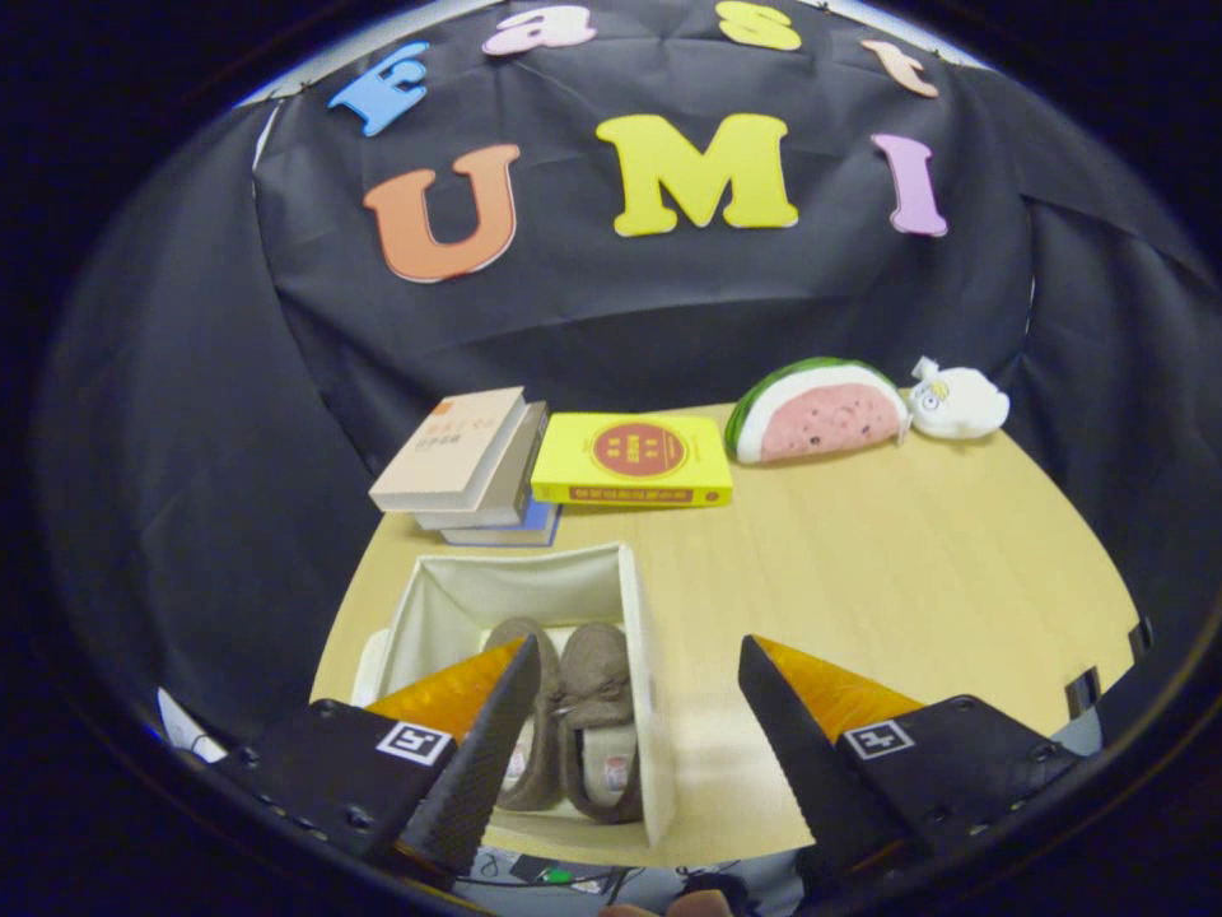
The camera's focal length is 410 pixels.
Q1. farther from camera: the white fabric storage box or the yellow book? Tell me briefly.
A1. The yellow book, by depth.

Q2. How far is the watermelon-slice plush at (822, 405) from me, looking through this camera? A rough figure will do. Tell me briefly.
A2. That's 22 inches.

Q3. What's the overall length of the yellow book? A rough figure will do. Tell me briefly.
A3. I'd guess 11 inches.

